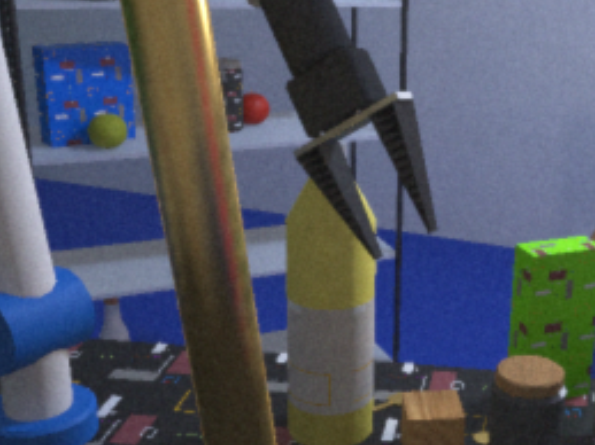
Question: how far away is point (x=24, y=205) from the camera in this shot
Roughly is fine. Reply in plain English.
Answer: It's roughly 37 inches from the lens.

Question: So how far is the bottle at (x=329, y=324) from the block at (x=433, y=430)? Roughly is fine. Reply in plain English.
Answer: About 6 inches apart.

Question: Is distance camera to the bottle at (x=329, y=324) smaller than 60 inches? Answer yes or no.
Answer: Yes.

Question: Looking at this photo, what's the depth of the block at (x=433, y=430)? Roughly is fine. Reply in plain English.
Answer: Estimated at 36 inches.

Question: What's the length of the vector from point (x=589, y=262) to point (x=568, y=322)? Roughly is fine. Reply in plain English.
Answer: roughly 3 inches

